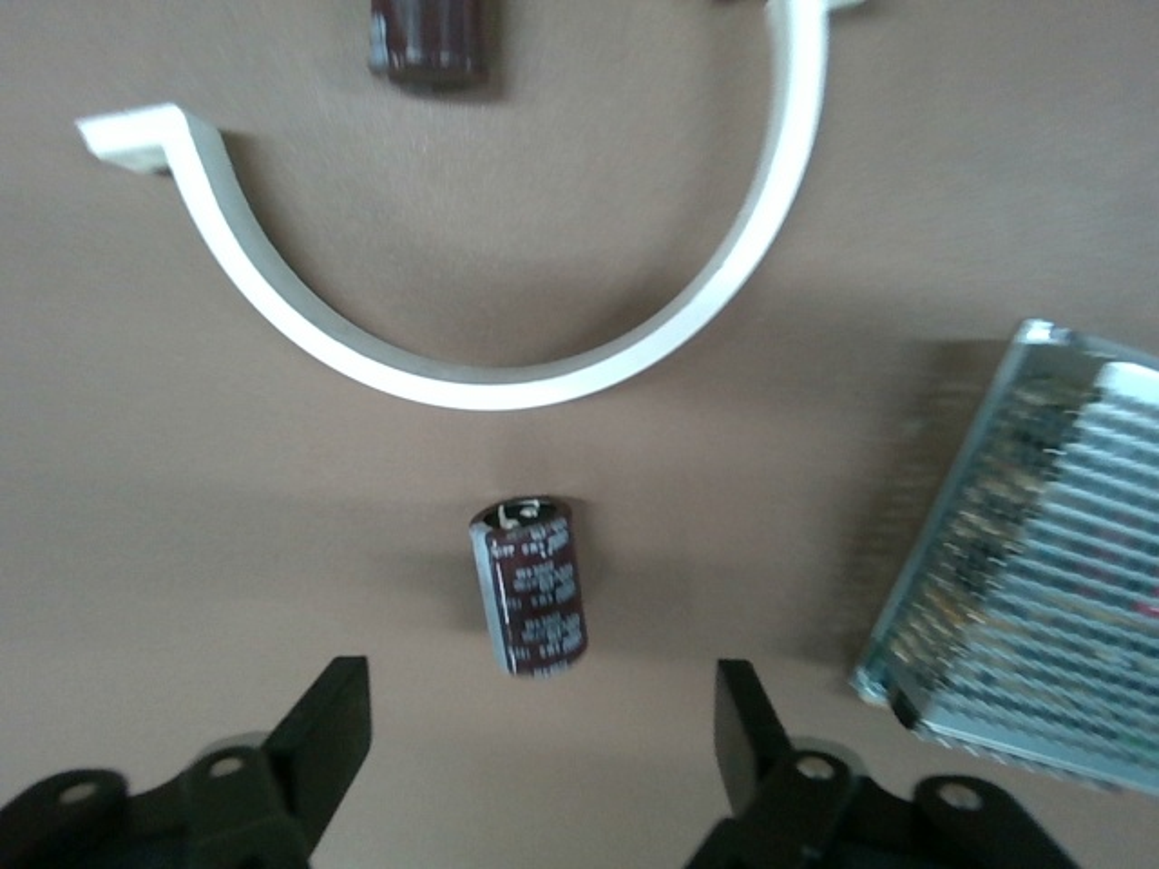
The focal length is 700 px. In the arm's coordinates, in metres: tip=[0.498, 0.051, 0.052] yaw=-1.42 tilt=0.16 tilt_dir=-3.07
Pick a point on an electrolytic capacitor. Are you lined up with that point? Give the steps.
Electrolytic capacitor: at (529, 583)
Going straight down, the gripper lands at: (551, 625)
Offset right in the image ≈ -0.006 m
Offset up in the image ≈ 0.013 m
Image right, in the arm's axes = (cos(yaw), sin(yaw)) = (cos(-1.42), sin(-1.42)) = (0.150, -0.989)
Image up, in the arm's axes = (-sin(yaw), cos(yaw)) = (0.989, 0.150)
Move = offset right * image right + offset up * image up = -0.006 * (0.150, -0.989) + 0.013 * (0.989, 0.150) = (0.012, 0.008) m
Target = tip + move = (0.498, 0.051) + (0.012, 0.008) = (0.510, 0.059) m
Distance to move = sqrt(0.012^2 + 0.008^2) = 0.014 m
Lined up (within 0.02 m)? 0.014 < 0.02, so yes
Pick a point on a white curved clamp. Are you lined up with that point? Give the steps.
White curved clamp: at (489, 388)
Going straight down, the gripper lands at: (551, 625)
Offset right in the image ≈ -0.014 m
Offset up in the image ≈ 0.069 m
Image right, in the arm's axes = (cos(yaw), sin(yaw)) = (cos(-1.42), sin(-1.42)) = (0.150, -0.989)
Image up, in the arm's axes = (-sin(yaw), cos(yaw)) = (0.989, 0.150)
Move = offset right * image right + offset up * image up = -0.014 * (0.150, -0.989) + 0.069 * (0.989, 0.150) = (0.066, 0.024) m
Target = tip + move = (0.498, 0.051) + (0.066, 0.024) = (0.564, 0.075) m
Distance to move = sqrt(0.066^2 + 0.024^2) = 0.070 m
Lined up (within 0.02 m)? 0.070 >= 0.02, so no
